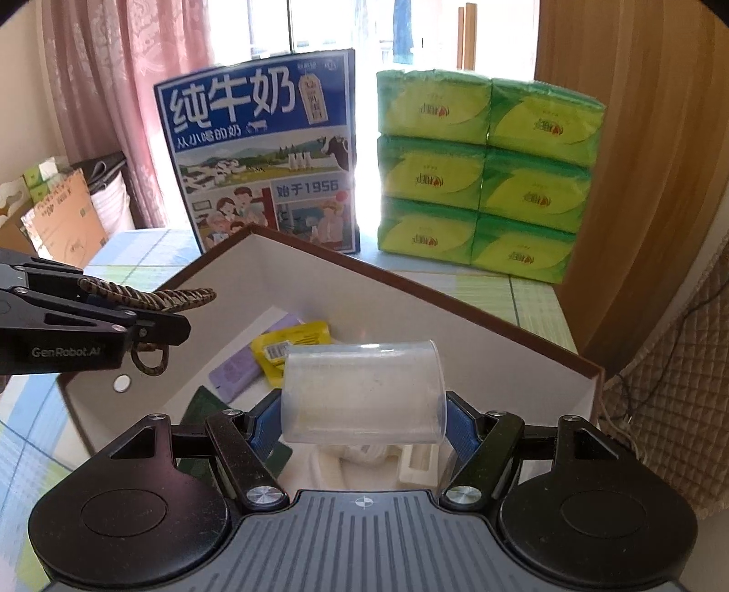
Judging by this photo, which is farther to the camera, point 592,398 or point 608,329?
point 608,329

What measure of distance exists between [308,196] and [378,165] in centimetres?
9.3

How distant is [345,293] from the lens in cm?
30.2

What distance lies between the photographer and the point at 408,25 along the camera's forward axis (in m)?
1.172

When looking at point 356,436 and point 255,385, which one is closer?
point 356,436

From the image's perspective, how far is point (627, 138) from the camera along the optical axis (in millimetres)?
351

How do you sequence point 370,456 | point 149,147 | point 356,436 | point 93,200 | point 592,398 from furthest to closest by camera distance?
point 149,147, point 93,200, point 370,456, point 592,398, point 356,436

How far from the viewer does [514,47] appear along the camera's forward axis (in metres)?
0.355

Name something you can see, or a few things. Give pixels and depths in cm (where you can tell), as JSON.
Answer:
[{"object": "clear plastic cup", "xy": [362, 392]}, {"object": "yellow packet", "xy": [300, 334], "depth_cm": 33.4}, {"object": "box", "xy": [456, 314], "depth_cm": 24.1}, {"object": "dark green card", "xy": [205, 405]}, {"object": "purple pack", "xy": [246, 364], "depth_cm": 32.1}]

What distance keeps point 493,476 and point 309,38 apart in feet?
5.323

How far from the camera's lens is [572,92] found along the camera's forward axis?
0.857 ft

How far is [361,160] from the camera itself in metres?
0.401

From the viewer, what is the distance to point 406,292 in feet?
0.845

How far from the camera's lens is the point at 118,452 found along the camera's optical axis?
63 mm

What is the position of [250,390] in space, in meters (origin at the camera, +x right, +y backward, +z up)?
(-0.111, -0.317, -0.076)

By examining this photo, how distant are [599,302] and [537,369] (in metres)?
0.532

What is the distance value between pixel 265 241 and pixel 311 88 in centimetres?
17.4

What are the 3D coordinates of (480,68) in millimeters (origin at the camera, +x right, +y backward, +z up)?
(243, -536, 507)
